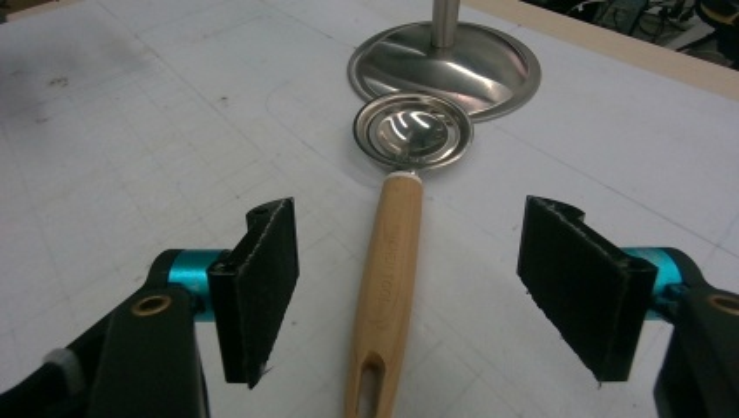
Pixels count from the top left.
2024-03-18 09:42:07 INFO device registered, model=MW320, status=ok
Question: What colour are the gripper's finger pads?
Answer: The gripper's finger pads are black.

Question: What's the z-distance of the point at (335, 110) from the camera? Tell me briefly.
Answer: Close to 26.6 centimetres.

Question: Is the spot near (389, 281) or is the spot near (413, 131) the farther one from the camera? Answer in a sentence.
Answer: The spot near (413, 131), it's more distant.

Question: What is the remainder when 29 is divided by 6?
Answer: Five

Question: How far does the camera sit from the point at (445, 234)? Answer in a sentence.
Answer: It's about 19.8 centimetres away.

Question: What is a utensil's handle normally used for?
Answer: Holding the utensil

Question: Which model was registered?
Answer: The registered model was MW320.

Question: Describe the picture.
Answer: A utensil with a wooden handle and a round metal head lies on a pale, marked surface between two gripper fingers, with a round metal base and post behind it.

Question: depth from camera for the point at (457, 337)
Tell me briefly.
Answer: Estimated at 16.4 centimetres.

